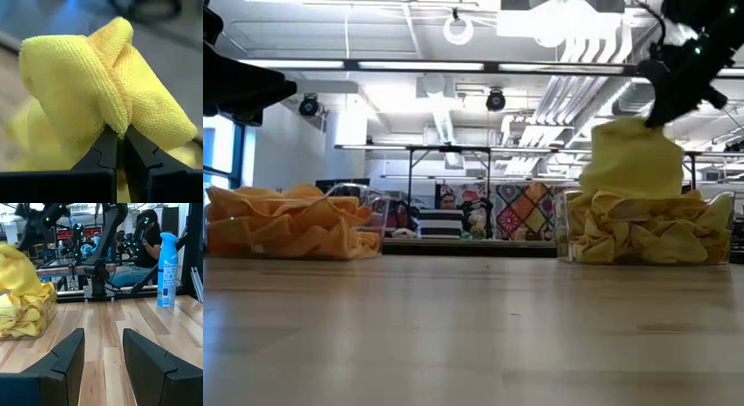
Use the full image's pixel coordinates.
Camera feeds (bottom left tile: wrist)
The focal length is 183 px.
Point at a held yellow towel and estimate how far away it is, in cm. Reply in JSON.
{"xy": [9, 266], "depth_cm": 47.8}
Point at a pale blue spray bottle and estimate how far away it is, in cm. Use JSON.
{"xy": [167, 271], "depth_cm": 58.0}
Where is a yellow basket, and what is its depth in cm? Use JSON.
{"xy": [21, 318], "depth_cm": 49.2}
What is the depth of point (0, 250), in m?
0.47
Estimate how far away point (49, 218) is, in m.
0.55
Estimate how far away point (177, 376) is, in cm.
5.5
